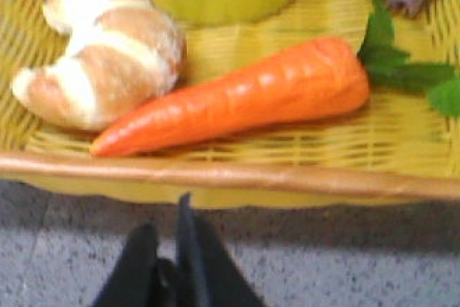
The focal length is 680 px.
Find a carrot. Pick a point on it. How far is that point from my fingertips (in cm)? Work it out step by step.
Where the fingertips would meet: at (177, 274), depth ≈ 11.7 cm
Carrot: at (314, 80), depth ≈ 32.8 cm
Forward = object depth - fingertip depth = 32.8 - 11.7 = 21.1 cm
Right of the fingertips ≈ 7.1 cm
Down from the fingertips ≈ -3.5 cm
Straight-line distance = √(forward² + right² + down²) = √(21.1² + 7.1² + (-3.5)²) = 22.5 cm
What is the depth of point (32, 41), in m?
0.379
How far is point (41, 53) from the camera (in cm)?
38.2
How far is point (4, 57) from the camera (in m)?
0.355
